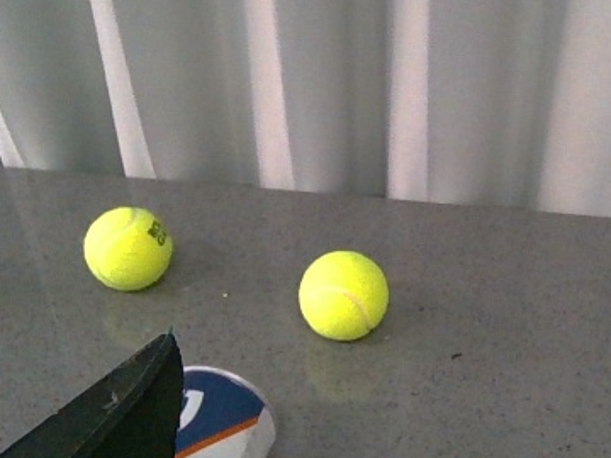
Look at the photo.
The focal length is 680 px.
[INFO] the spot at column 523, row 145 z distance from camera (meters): 0.661
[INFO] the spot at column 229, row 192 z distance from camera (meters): 0.734
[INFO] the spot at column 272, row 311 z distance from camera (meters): 0.558
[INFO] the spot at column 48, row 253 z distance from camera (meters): 0.648
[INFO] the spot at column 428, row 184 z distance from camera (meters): 0.690
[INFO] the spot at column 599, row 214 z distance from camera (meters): 0.661
